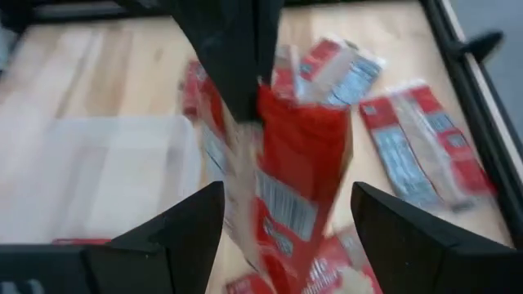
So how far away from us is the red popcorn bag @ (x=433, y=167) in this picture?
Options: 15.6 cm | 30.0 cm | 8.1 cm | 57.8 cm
30.0 cm
